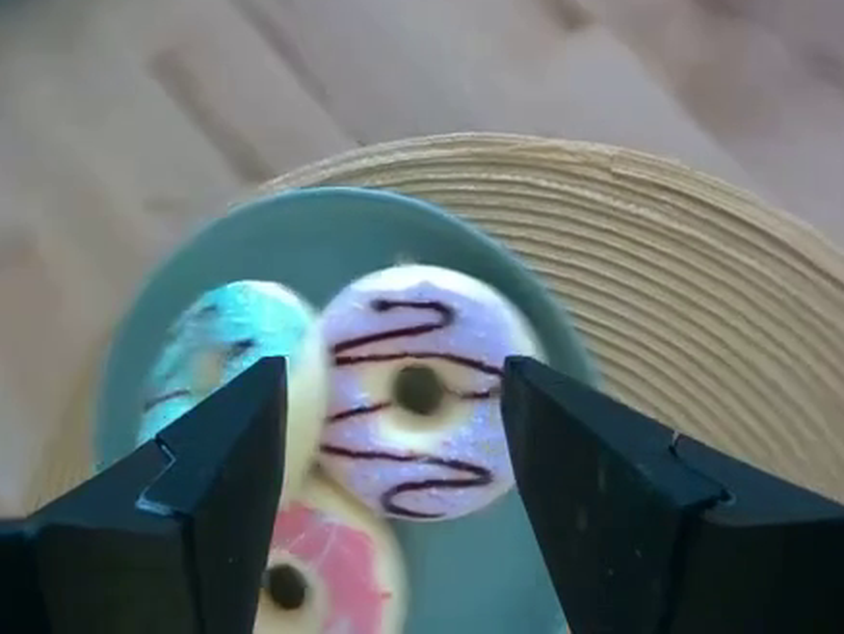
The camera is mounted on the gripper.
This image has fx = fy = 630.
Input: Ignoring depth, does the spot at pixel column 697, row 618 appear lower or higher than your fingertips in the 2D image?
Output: Lower
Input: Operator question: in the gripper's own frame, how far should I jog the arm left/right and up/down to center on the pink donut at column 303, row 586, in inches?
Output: Left by 1 inch, then down by 4 inches
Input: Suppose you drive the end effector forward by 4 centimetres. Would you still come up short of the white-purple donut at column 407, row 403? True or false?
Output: True
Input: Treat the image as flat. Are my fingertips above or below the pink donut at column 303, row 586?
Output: Above
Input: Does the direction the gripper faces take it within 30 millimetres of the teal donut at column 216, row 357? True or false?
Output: False
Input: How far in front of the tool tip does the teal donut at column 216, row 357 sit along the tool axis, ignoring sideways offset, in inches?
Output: Roughly 3 inches
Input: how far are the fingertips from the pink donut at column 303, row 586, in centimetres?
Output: Roughly 13 centimetres
